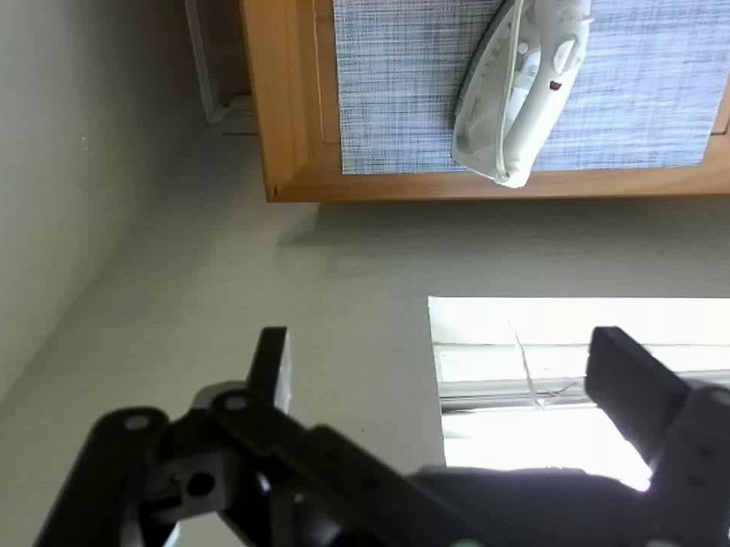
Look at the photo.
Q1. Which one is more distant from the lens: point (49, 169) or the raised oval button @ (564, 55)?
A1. Point (49, 169)

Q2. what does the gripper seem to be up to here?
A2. it's open and empty, maybe about to reach for the iron, but the task isn't clear yet.

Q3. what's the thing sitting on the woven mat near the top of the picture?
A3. a white clothes iron

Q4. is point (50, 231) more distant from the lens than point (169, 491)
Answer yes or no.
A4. Yes

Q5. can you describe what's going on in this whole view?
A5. a white iron rests on a blue-grey woven mat on a wooden surface at the top of the picture. below it there's a plain pale wall or floor area and a bright patch that looks like a window. the black gripper's open jaws show along the bottom.

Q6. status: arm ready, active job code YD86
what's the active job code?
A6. YD86

